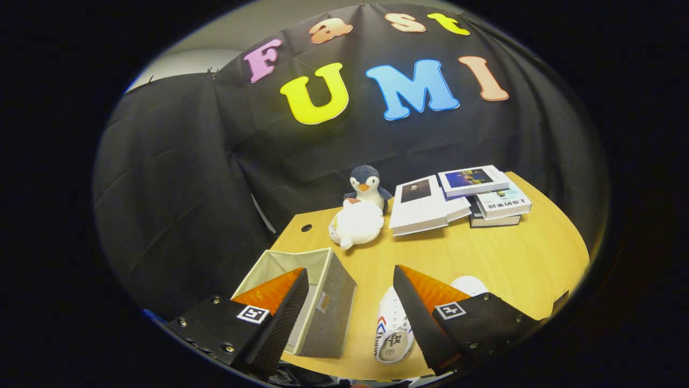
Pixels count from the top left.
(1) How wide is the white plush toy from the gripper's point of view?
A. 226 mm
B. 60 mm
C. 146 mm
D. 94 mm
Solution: C.
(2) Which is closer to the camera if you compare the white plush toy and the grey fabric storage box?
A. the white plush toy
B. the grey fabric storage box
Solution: B.
